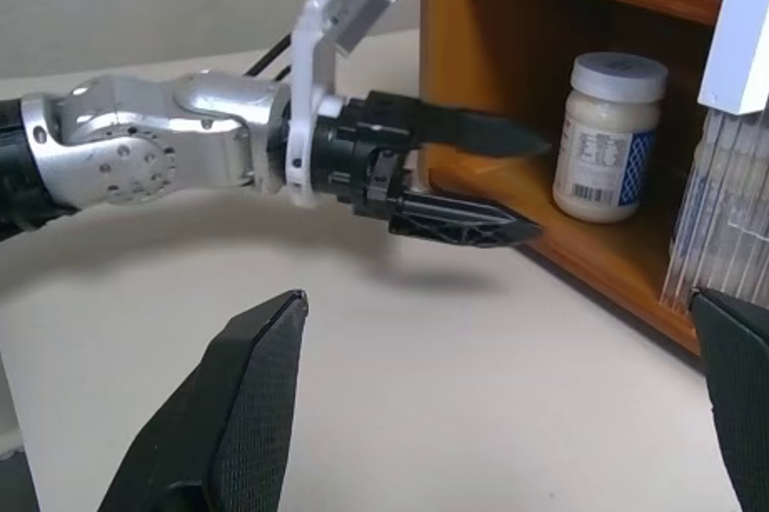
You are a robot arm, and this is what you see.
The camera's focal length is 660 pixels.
width of the small squat white plastic jar, in mm? Format: JSON Answer: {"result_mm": 50}
What size is the small squat white plastic jar along its longest edge, in mm? Format: JSON Answer: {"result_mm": 98}
